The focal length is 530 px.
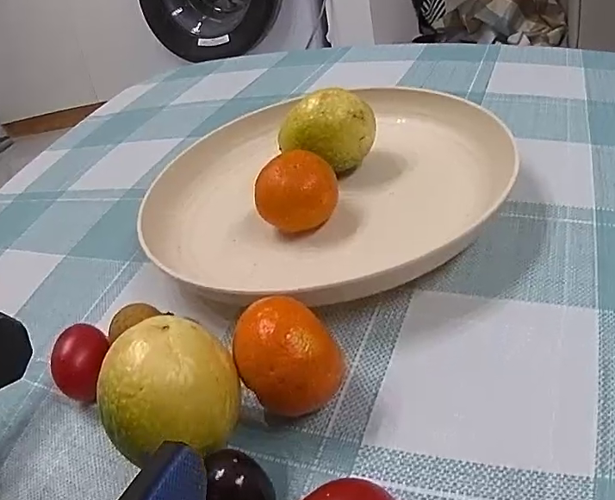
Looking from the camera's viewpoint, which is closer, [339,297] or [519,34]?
[339,297]

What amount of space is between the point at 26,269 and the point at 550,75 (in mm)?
415

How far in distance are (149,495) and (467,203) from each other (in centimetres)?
20.4

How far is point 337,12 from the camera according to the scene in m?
1.314

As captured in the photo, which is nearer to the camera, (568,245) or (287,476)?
(287,476)

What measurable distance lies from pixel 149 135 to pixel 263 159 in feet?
0.531

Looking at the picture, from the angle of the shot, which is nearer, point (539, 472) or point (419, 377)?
point (539, 472)

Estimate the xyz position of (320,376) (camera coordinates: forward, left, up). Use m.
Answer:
(0.160, -0.004, -0.039)

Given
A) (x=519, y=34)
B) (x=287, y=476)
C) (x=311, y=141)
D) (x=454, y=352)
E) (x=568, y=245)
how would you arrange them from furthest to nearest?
(x=519, y=34) → (x=311, y=141) → (x=568, y=245) → (x=454, y=352) → (x=287, y=476)

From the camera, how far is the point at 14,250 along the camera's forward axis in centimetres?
34.5

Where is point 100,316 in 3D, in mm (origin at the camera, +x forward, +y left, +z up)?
(256, 108, -31)

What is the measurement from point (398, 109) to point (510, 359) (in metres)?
0.197

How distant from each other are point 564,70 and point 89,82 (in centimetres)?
185.0

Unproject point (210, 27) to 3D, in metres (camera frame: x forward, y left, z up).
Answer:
(1.421, 0.303, 0.639)

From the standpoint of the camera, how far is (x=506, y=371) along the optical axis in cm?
17.3

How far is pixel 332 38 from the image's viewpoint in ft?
4.482

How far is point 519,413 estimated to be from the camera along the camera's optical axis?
0.520 feet

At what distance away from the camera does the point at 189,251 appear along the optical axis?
270 mm

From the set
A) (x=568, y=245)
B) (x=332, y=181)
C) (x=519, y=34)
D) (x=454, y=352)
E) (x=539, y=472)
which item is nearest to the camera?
(x=539, y=472)

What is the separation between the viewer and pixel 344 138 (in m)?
0.272

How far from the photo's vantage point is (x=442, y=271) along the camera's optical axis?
0.222m

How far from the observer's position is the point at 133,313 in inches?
8.16

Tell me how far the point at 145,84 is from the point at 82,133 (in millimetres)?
120
